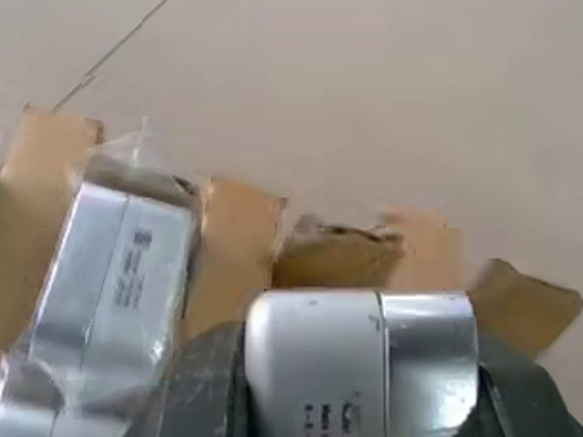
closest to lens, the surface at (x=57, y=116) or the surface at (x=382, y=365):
the surface at (x=382, y=365)
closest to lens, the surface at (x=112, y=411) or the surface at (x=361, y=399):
the surface at (x=361, y=399)
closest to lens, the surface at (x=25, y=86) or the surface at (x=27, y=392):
the surface at (x=27, y=392)
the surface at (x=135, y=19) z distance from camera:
264 mm
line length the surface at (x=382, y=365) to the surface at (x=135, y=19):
216 mm
